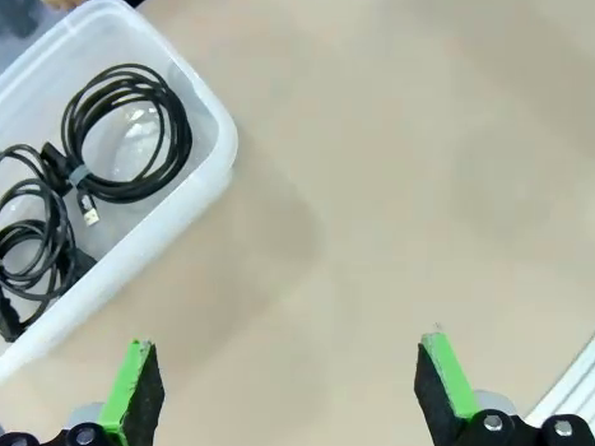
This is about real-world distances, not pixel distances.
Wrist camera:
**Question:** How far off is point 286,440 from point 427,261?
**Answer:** 8.3 inches

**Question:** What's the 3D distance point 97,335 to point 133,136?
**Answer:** 8.0 inches

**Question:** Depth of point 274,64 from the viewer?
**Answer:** 17.9 inches

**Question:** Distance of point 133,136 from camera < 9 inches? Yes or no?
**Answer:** No

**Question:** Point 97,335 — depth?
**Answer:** 16.4 inches

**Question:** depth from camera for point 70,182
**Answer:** 16.0 inches

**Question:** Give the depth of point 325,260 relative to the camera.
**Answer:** 16.5 inches

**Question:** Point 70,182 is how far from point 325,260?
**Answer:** 10.0 inches

